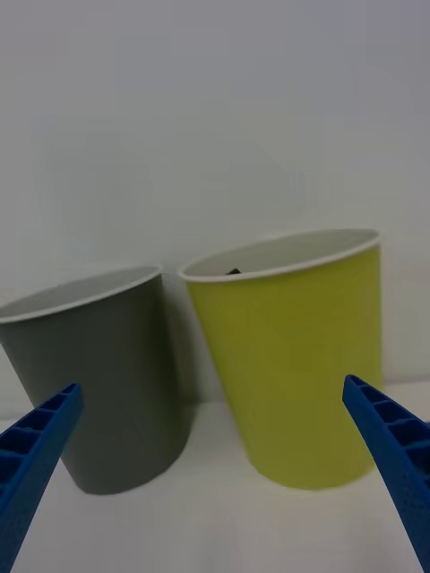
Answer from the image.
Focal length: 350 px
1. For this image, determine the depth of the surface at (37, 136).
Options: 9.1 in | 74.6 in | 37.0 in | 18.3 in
18.3 in
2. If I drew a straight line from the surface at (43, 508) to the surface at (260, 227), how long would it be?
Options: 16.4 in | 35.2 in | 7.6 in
16.4 in
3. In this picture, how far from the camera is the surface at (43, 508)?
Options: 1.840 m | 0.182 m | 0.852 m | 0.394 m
0.394 m
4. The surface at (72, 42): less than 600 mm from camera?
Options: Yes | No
Yes
